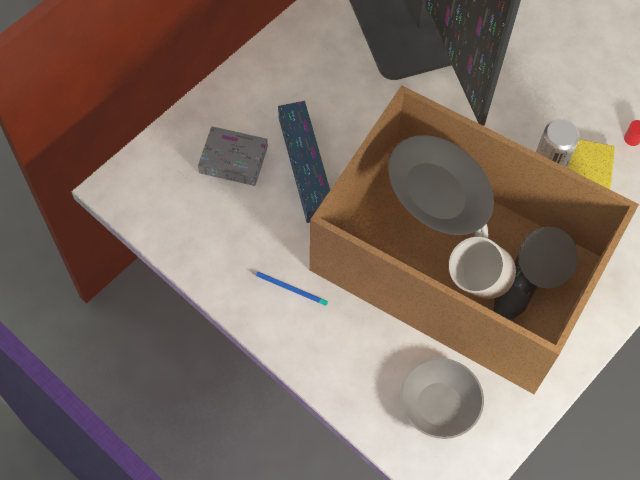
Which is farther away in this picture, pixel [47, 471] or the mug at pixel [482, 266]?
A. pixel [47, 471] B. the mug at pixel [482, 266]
A. pixel [47, 471]
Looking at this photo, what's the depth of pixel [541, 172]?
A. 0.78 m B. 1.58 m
B. 1.58 m
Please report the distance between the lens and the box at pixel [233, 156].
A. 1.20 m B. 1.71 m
B. 1.71 m
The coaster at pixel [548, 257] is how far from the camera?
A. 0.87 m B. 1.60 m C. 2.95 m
B. 1.60 m
